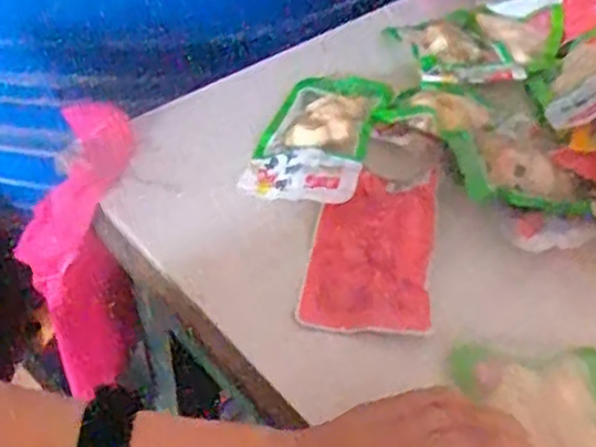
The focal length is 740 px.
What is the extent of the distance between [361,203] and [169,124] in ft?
0.507

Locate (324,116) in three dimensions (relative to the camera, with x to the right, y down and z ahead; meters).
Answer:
(0.019, -0.076, 0.527)

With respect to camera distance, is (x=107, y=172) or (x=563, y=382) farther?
(x=107, y=172)

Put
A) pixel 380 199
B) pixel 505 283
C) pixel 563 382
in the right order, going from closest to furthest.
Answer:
pixel 563 382, pixel 505 283, pixel 380 199

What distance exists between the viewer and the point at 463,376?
39.2 cm

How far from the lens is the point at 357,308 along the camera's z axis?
1.401 ft

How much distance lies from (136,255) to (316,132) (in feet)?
0.493

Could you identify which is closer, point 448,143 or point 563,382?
point 563,382

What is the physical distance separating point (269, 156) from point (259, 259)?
0.299 feet

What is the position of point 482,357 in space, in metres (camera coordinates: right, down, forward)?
(0.100, 0.073, 0.400)

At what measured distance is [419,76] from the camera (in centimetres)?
55.9

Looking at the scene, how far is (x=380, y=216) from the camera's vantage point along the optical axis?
0.469 m

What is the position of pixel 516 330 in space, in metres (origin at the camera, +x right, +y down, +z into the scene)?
(0.123, 0.060, 0.413)

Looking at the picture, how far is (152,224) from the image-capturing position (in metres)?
0.472

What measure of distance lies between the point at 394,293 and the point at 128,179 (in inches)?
7.66

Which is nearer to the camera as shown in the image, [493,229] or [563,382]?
[563,382]

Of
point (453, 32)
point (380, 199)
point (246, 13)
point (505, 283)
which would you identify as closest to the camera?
point (505, 283)

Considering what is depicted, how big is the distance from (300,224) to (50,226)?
0.533 ft

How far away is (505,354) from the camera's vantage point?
15.86 inches

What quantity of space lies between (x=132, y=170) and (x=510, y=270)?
255 mm

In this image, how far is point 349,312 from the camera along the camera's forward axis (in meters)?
0.426

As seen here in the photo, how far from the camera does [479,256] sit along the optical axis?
0.446 meters

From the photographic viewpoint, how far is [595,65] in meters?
0.532
